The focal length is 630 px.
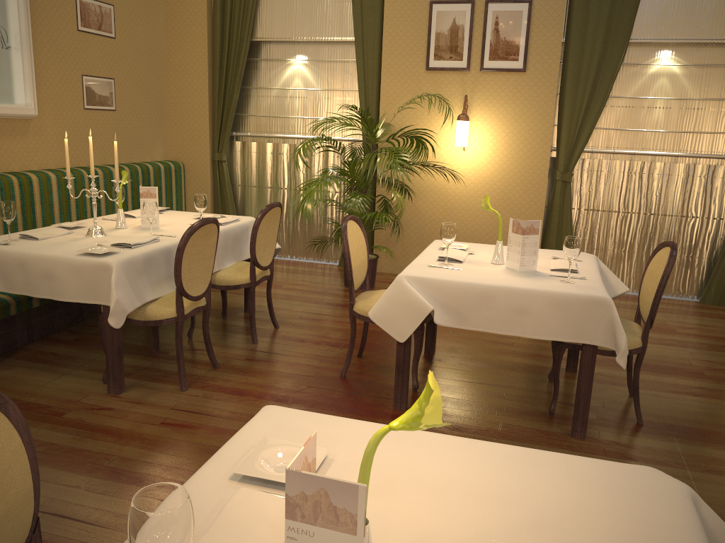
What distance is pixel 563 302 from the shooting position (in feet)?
9.73

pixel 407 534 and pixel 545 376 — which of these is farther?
pixel 545 376

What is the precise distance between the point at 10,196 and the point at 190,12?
293 cm

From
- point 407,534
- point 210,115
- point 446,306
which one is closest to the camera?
point 407,534

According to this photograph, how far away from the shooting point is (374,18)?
6014mm

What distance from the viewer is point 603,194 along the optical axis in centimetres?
593

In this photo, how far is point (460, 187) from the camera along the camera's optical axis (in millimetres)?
6110

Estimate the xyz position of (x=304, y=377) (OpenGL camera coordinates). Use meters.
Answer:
(-0.34, -0.64, -3.74)

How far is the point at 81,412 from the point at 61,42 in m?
3.48

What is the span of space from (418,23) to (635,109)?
2152mm

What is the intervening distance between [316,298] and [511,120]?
8.07 ft

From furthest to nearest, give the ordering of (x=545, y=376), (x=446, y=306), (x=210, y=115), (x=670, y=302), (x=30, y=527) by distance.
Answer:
(x=210, y=115) → (x=670, y=302) → (x=545, y=376) → (x=446, y=306) → (x=30, y=527)

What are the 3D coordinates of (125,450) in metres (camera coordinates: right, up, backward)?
(-1.08, -0.81, -2.85)

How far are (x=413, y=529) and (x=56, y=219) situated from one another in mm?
4788

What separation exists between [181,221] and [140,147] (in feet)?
7.47

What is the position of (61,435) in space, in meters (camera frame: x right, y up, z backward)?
(-1.42, -0.78, -2.96)

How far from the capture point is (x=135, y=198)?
607cm

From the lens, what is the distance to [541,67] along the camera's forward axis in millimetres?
5683

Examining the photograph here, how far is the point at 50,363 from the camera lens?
380cm

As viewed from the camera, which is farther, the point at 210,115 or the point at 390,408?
the point at 210,115

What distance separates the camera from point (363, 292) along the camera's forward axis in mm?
3879

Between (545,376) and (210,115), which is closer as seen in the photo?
(545,376)

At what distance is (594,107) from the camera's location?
5.66 m
